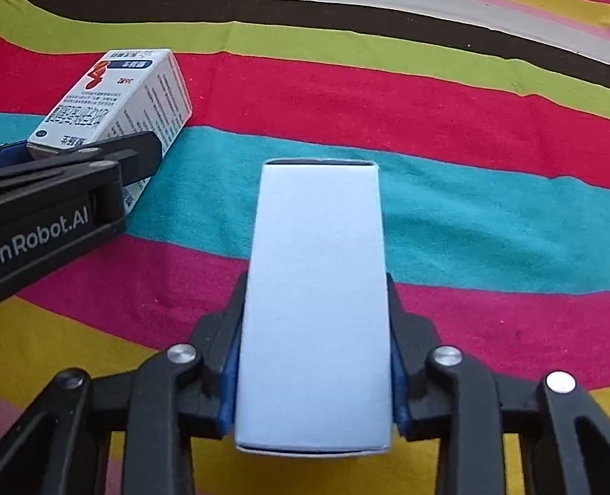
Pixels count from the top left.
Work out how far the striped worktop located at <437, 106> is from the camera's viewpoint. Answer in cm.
18.4 cm.
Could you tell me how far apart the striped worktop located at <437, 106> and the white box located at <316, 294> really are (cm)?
14.2 cm.
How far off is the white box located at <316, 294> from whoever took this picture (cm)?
9.2 cm.
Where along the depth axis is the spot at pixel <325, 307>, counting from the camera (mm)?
91 mm.
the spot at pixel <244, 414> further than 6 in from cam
No.
